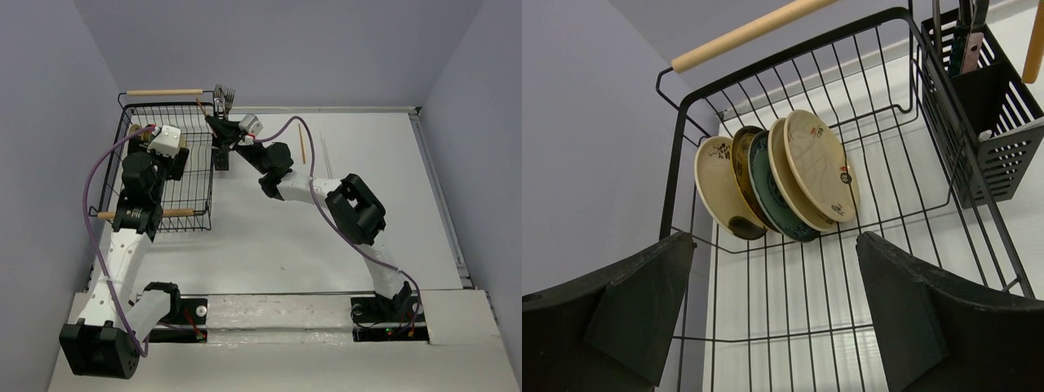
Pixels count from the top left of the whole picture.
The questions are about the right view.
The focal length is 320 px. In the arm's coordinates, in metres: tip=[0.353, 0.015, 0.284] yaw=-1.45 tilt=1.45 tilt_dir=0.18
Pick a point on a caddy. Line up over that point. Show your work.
Caddy: at (991, 122)
Spot straight below the gripper: (881, 327)
Offset right in the image: about 0.152 m
Offset up in the image: about 0.162 m
Image right, in the arm's axes = (cos(yaw), sin(yaw)) = (cos(-1.45), sin(-1.45)) = (0.121, -0.993)
Image up, in the arm's axes = (-sin(yaw), cos(yaw)) = (0.993, 0.121)
Move = offset right * image right + offset up * image up = 0.152 * (0.121, -0.993) + 0.162 * (0.993, 0.121) = (0.179, -0.131) m
Goal = tip + move = (0.353, 0.015) + (0.179, -0.131) = (0.532, -0.116) m
Distance to move = sqrt(0.179^2 + (-0.131)^2) = 0.222 m
Lined up to begin with (within 0.02 m)? 0.222 >= 0.02, so no
